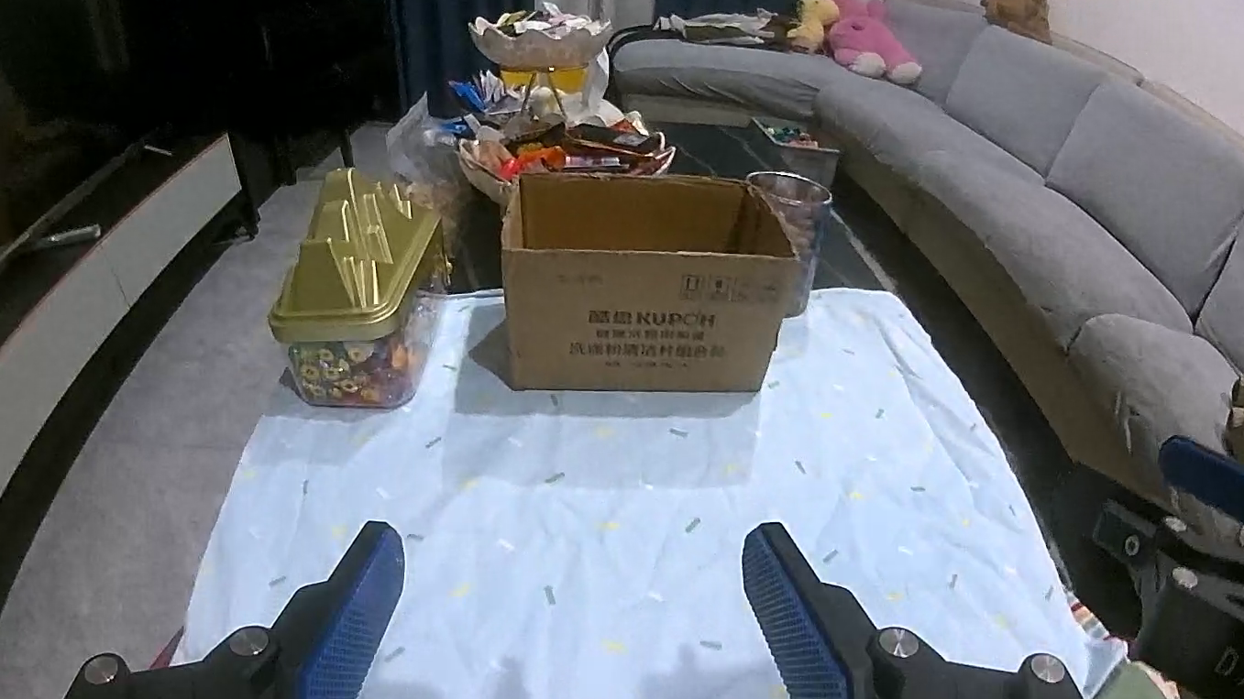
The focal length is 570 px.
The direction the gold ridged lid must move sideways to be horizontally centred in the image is right.
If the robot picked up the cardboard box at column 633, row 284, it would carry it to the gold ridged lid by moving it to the left in the frame.
